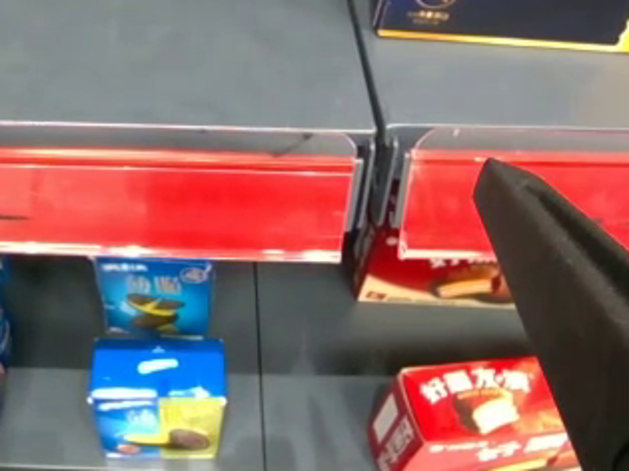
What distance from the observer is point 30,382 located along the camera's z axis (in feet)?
1.874

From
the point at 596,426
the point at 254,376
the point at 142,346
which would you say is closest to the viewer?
the point at 596,426

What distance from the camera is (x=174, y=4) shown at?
0.861 ft

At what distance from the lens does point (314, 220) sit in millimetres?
242

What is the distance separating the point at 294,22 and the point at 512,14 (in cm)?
8.1

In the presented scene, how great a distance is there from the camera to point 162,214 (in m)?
0.231

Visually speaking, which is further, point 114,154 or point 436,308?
point 436,308

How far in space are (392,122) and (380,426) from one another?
394 millimetres

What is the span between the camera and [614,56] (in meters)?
0.274

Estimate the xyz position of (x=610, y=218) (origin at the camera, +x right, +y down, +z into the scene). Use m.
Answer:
(0.104, -0.007, 0.260)

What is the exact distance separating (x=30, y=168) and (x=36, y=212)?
1.8cm

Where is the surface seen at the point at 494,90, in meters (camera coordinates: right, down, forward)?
(0.064, -0.053, 0.253)

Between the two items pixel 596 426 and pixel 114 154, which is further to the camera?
pixel 114 154

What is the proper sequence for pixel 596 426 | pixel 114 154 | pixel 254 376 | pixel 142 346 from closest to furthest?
1. pixel 596 426
2. pixel 114 154
3. pixel 142 346
4. pixel 254 376

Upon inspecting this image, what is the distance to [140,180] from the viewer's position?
0.731 feet

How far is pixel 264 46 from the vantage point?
254 mm

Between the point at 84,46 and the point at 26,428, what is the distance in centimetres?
42.7

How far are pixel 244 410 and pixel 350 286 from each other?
168 millimetres

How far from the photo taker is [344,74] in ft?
0.818

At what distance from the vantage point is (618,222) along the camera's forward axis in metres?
0.262

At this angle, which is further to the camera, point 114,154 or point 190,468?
point 190,468

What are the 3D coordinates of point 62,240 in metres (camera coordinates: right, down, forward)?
(-0.093, 0.002, 0.231)

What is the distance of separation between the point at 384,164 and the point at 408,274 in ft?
1.412
